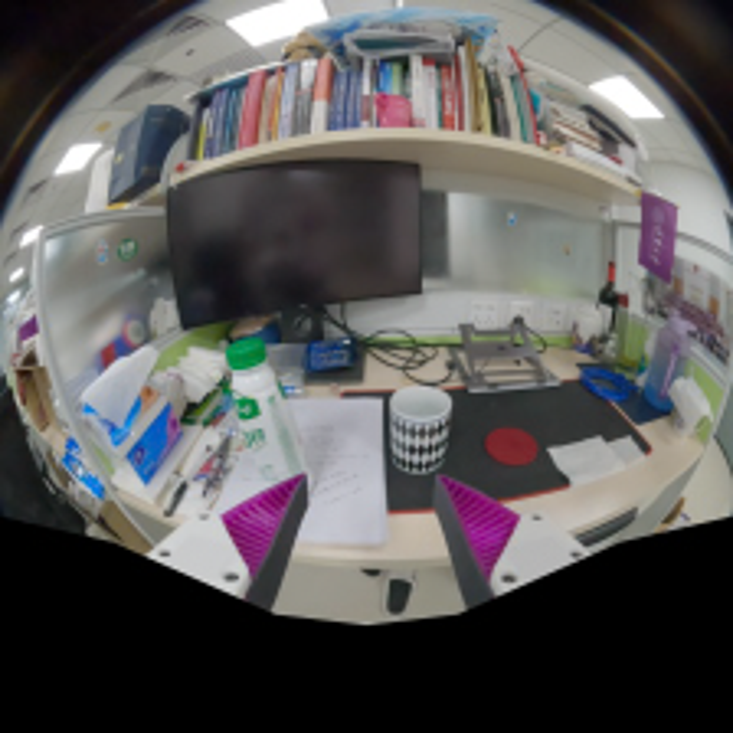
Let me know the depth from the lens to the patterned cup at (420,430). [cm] 33.0
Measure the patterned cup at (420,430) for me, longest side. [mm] 116
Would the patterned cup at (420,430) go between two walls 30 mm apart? No
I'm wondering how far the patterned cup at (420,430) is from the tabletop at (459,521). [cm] 23.6
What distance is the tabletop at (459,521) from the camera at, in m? 0.096
